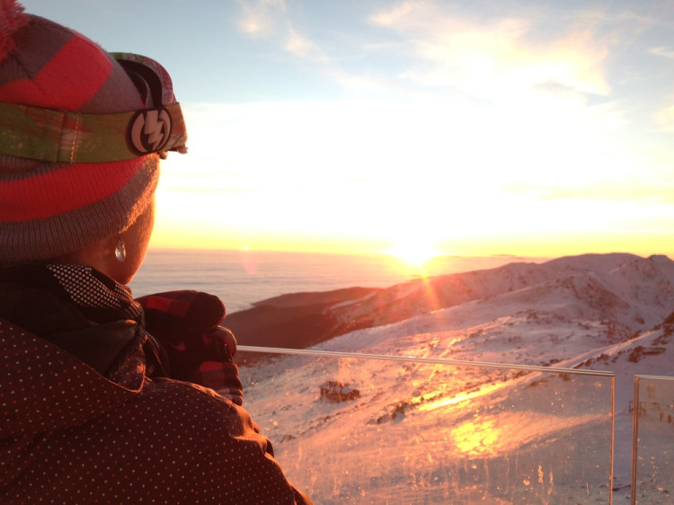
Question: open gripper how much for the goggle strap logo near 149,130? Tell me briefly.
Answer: roughly 41 mm

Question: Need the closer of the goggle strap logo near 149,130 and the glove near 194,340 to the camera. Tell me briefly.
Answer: The goggle strap logo is closer to the camera.

